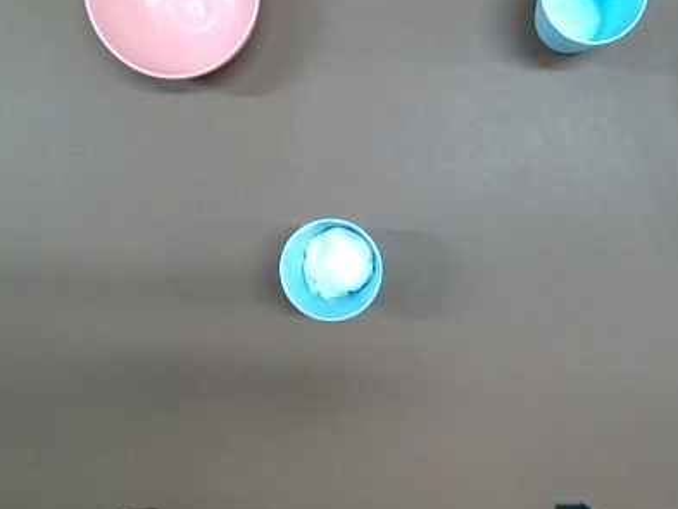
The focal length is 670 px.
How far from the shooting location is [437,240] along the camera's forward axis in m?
0.569

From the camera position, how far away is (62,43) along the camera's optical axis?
1.932ft

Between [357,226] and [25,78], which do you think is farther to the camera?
[25,78]

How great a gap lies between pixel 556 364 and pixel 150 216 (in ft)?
1.230

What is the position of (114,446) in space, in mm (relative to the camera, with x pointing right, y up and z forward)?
(-202, -174, 619)

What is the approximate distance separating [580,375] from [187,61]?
422 mm

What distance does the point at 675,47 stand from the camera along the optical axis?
1.743ft

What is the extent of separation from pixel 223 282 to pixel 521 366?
0.888ft

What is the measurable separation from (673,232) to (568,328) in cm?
12.2

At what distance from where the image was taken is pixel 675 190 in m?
0.541

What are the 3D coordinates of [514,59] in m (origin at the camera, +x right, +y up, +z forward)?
(0.146, 0.162, 0.547)

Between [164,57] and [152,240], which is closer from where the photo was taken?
[164,57]

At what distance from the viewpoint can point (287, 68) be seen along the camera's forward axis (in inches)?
22.43

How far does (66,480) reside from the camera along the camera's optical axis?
627 mm

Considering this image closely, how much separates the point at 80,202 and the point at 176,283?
0.108 m

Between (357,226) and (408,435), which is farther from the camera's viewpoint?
(408,435)

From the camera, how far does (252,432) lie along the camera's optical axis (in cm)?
60.3

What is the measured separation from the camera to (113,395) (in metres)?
0.614

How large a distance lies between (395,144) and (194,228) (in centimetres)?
18.8

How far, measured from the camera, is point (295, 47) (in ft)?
1.861

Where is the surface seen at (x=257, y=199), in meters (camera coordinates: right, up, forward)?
(-0.068, 0.047, 0.583)
